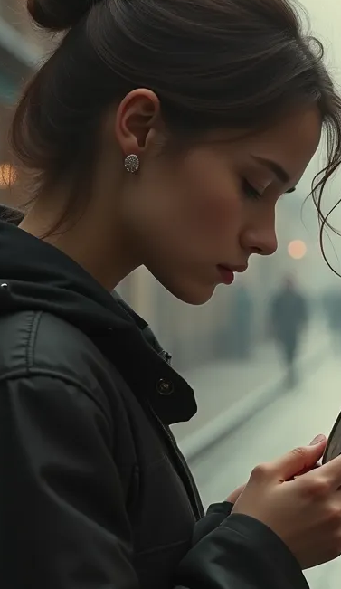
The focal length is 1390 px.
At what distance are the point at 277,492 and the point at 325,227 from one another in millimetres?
594

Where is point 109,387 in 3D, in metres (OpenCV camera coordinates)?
(-0.06, 0.10, 1.44)

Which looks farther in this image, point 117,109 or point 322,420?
point 322,420

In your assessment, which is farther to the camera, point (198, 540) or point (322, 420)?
point (322, 420)

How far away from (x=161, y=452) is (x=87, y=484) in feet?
0.73

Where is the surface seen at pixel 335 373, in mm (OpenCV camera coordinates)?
(3210, 1535, 26991)

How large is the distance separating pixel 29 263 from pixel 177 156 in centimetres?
23

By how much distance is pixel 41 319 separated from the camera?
4.61ft

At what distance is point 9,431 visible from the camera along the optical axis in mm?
1289

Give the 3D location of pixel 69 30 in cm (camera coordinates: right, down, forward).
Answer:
(-13, -34, 177)

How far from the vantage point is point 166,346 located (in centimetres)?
2344

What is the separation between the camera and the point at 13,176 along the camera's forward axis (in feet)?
6.49

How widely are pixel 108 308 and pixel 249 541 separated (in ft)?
0.95

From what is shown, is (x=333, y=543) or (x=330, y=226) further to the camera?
(x=330, y=226)

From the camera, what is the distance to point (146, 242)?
1.62 metres

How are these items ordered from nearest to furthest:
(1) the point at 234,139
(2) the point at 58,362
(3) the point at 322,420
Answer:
1. (2) the point at 58,362
2. (1) the point at 234,139
3. (3) the point at 322,420

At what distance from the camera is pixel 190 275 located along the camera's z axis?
1.63 m

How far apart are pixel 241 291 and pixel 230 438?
1813 centimetres

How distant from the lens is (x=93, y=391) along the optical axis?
4.51 ft

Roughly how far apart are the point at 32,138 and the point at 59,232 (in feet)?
0.53

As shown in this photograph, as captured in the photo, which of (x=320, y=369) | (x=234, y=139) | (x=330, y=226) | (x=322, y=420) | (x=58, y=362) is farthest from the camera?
(x=320, y=369)

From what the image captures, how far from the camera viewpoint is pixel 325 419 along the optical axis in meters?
16.7

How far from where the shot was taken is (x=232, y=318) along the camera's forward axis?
107 feet
